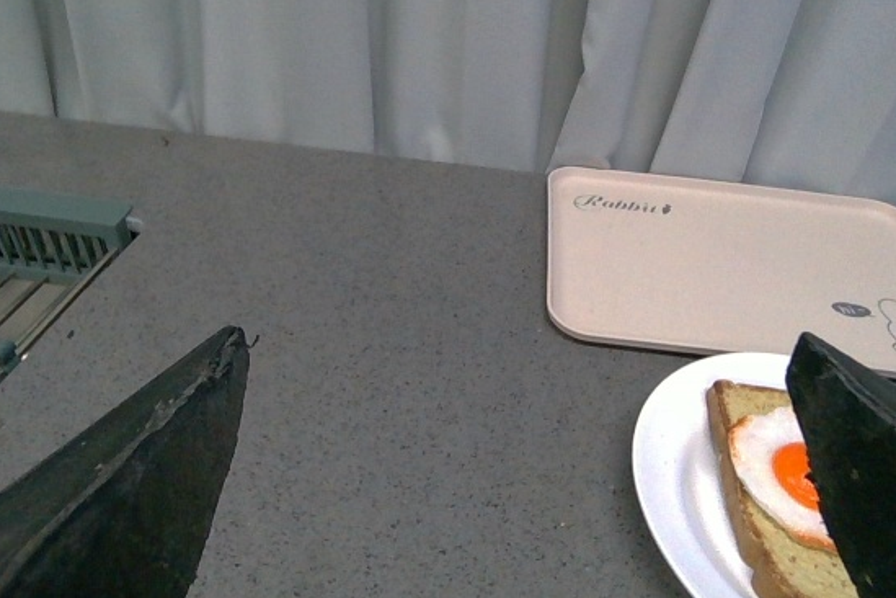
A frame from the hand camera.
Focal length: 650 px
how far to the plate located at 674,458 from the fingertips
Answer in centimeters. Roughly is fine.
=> 33 centimeters.
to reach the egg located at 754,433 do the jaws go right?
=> Yep.
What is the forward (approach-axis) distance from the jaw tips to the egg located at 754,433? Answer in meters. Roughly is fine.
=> 0.20 meters.
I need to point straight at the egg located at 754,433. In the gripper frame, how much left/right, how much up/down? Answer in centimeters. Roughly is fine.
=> Right 17 centimeters; down 23 centimeters.
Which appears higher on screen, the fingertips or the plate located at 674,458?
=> The fingertips.
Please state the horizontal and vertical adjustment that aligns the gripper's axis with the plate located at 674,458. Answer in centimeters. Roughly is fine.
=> Right 12 centimeters; down 24 centimeters.
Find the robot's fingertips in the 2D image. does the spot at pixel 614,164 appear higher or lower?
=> Higher.
